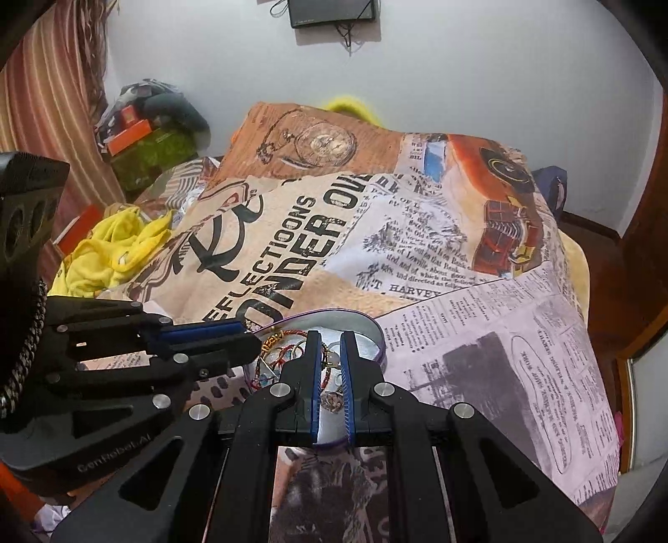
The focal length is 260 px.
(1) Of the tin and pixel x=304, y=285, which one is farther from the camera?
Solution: pixel x=304, y=285
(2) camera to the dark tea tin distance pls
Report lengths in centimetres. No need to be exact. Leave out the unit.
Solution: Dark tea tin not visible
